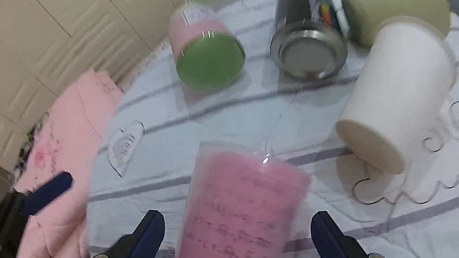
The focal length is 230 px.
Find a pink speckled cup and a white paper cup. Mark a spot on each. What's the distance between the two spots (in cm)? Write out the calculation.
Pink speckled cup: pixel (243, 202), depth ≈ 10.4 cm
White paper cup: pixel (404, 83), depth ≈ 10.4 cm
Gap in the image plane ≈ 11.9 cm
Depth gap = 10.4 - 10.4 = 0.0 cm
Distance = √(gap in the image plane² + depth gap²) = √(11.9² + 0.0²) = 11.9 cm
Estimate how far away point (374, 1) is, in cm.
14.4
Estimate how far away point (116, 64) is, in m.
1.537
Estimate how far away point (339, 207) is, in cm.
14.0
